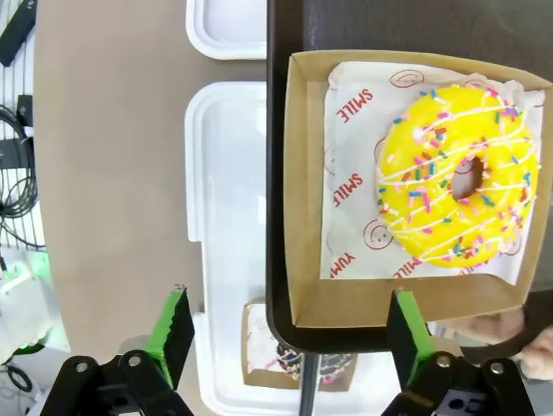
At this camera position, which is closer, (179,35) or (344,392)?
(179,35)

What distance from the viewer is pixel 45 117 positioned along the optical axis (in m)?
0.41

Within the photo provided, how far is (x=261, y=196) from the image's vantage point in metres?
0.41

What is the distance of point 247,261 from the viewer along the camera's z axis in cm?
43.2

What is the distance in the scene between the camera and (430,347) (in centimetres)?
10.5

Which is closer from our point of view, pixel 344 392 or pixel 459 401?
pixel 459 401

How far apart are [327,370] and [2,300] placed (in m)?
0.59

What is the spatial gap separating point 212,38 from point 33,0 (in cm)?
45.1

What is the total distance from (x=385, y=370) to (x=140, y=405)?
1.505 feet

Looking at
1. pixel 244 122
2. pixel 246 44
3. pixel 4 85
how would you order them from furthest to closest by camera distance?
pixel 4 85, pixel 244 122, pixel 246 44

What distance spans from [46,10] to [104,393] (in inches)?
20.07

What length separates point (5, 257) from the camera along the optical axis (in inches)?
24.24

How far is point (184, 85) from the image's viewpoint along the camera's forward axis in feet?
1.29

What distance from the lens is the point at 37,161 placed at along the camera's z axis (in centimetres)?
43.0

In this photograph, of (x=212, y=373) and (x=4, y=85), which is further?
(x=4, y=85)

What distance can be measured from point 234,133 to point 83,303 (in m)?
0.34

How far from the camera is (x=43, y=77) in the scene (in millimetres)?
401

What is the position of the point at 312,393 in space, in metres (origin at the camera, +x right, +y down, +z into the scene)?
(0.028, 0.139, 0.249)

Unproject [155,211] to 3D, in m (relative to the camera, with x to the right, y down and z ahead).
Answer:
(-0.150, 0.004, 0.434)

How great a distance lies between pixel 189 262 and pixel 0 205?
0.48 metres

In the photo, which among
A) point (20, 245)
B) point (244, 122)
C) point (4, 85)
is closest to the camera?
point (244, 122)

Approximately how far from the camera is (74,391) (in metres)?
0.08

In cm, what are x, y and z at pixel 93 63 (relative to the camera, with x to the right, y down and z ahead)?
(-23.0, -18.3, 39.3)
